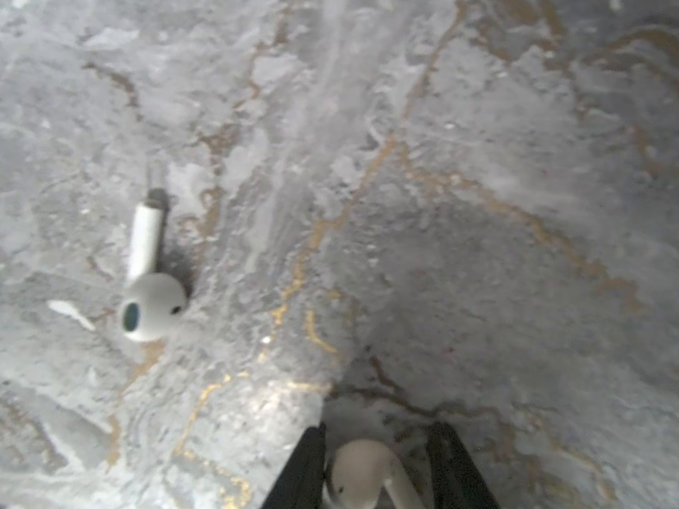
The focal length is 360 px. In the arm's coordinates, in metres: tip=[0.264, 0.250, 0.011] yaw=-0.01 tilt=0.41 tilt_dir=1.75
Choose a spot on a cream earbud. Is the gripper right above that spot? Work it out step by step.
Cream earbud: pixel (355, 478)
Spot straight below the gripper: (374, 447)
Error right in the picture ≈ -0.005 m
Error up in the picture ≈ -0.006 m
Picture right, in the arm's axes = (cos(yaw), sin(yaw)) = (cos(-0.01), sin(-0.01)) = (1.000, -0.010)
Picture up, in the arm's axes = (-sin(yaw), cos(yaw)) = (0.010, 1.000)
Move = error right · picture right + error up · picture up = -0.005 · (1.000, -0.010) + (-0.006) · (0.010, 1.000) = (-0.005, -0.006) m
New position = tip + move = (0.264, 0.250) + (-0.005, -0.006) = (0.259, 0.244) m
Length of the move = √((-0.005)² + (-0.006)²) = 0.008 m
Lined up (within 0.02 m)? 0.008 < 0.02, so yes
